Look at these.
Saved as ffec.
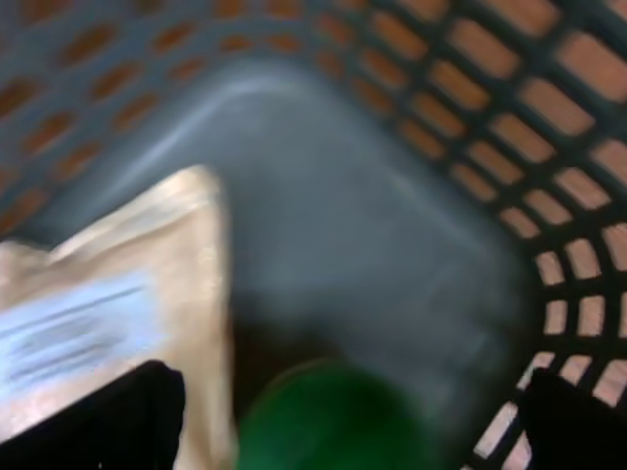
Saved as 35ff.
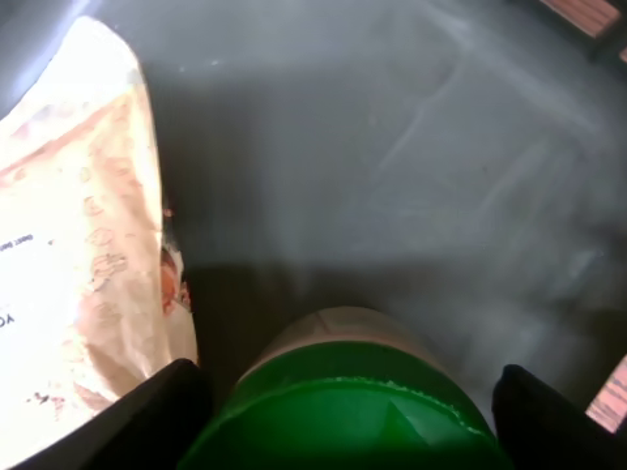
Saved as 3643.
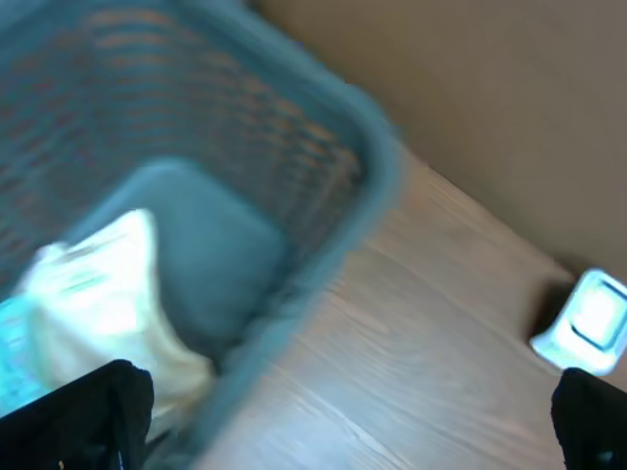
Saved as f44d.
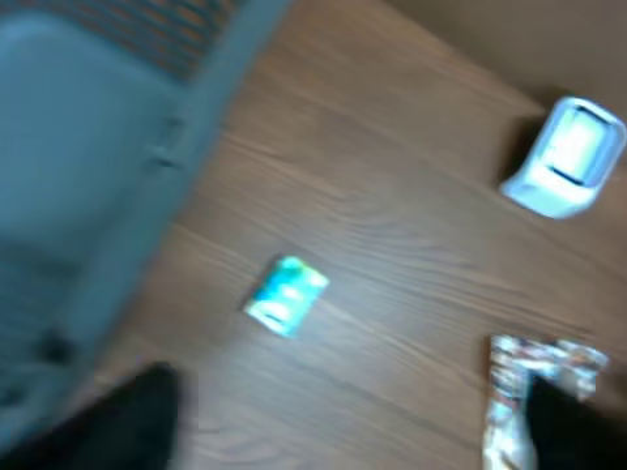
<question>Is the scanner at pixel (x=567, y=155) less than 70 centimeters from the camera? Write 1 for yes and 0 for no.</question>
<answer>1</answer>
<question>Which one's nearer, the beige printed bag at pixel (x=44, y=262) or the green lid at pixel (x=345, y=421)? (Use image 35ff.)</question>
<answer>Looks like the green lid.</answer>
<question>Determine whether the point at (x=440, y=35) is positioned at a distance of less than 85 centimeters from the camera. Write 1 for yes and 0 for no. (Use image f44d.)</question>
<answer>1</answer>
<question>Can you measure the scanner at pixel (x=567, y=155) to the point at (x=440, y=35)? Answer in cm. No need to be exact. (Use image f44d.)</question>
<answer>It's about 23 centimeters.</answer>
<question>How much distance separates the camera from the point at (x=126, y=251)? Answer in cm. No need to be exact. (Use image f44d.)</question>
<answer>Maybe 19 centimeters.</answer>
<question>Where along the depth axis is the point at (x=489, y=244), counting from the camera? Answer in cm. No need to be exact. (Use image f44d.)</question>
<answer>It's 52 centimeters away.</answer>
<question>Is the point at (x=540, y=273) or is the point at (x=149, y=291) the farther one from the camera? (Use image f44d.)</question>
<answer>The point at (x=540, y=273), by depth.</answer>
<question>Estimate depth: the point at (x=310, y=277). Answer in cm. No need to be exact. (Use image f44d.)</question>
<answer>That's 44 centimeters.</answer>
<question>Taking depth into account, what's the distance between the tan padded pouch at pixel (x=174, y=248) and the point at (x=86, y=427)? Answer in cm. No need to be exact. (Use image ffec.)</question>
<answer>Somewhere around 13 centimeters.</answer>
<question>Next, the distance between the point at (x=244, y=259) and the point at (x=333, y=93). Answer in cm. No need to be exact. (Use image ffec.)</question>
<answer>About 11 centimeters.</answer>
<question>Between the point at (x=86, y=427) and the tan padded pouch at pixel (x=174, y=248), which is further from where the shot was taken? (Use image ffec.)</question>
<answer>I think the tan padded pouch at pixel (x=174, y=248).</answer>
